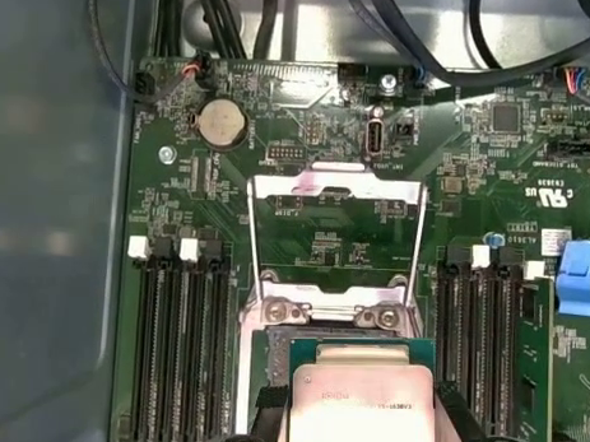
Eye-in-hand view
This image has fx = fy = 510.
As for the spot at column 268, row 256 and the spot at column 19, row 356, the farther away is the spot at column 268, row 256.
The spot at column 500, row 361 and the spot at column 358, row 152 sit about 10.5cm from each other.
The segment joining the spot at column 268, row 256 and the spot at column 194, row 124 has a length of 6.4cm.
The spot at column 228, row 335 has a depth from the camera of 21.5cm.
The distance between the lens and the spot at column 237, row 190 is 21.9cm.
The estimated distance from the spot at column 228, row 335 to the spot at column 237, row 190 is 6.1cm.
